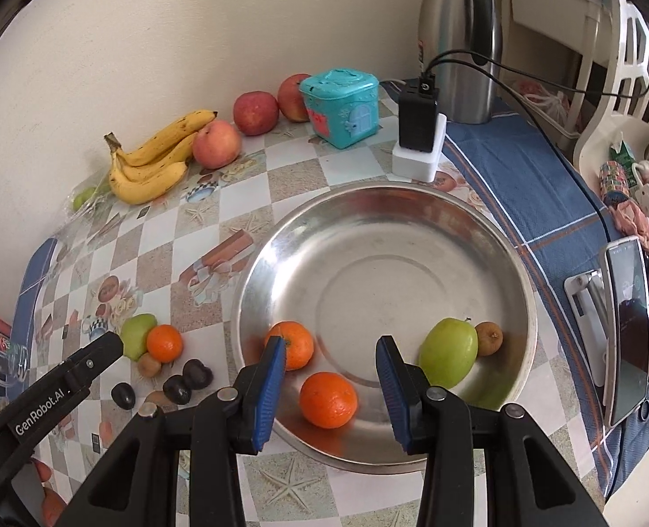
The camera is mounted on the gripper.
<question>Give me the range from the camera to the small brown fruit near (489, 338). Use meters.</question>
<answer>0.163</answer>
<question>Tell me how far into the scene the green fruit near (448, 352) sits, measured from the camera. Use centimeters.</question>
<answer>15.5</answer>
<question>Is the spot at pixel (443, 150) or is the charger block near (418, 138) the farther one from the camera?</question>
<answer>spot at pixel (443, 150)</answer>
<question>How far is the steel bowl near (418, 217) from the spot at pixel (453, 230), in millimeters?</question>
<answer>35</answer>
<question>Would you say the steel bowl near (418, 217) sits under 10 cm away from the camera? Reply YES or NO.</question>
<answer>NO.</answer>
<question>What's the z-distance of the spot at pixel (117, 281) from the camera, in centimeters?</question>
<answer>29.4</answer>
